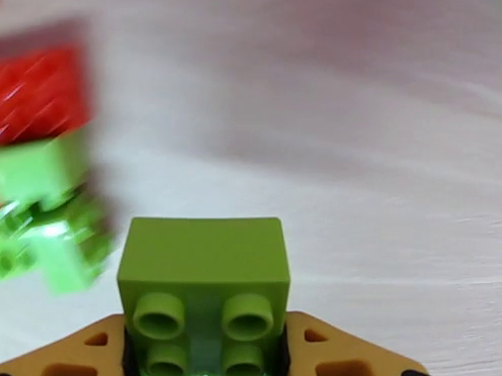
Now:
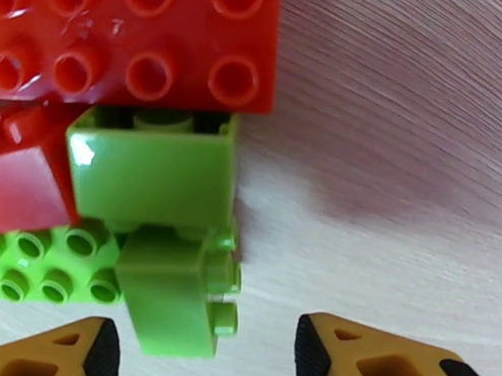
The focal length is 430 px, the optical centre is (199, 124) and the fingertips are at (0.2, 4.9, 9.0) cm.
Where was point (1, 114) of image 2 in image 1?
out of view
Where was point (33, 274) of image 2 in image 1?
out of view
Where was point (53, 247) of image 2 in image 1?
out of view
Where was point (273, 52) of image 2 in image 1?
[76, 91]
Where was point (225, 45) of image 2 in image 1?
[50, 95]
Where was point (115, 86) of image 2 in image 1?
[5, 130]
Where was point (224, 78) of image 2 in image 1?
[52, 112]
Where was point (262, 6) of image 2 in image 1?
[63, 71]
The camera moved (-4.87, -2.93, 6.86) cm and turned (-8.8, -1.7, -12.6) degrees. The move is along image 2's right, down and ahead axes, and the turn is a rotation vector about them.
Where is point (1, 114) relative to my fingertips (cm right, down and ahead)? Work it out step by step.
Match in image 1: out of view, so can't triangulate
Estimated depth ~ 9.6 cm
Right of the camera ~ -4.8 cm
Down from the camera ~ -0.2 cm
From the fingertips = (right, down, depth) - fingertips = (-4.8, -0.2, 9.6) - (0.2, 4.9, 9.0) = (-5.0, -5.1, 0.6) cm
If I closed now, would that point be between the fingertips? no
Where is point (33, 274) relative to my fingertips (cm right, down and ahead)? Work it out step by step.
Match in image 1: out of view, so can't triangulate
Estimated depth ~ 10.8 cm
Right of the camera ~ -4.7 cm
Down from the camera ~ 4.2 cm
From the fingertips = (right, down, depth) - fingertips = (-4.7, 4.2, 10.8) - (0.2, 4.9, 9.0) = (-4.9, -0.7, 1.8) cm
If I closed now, would that point be between the fingertips? no
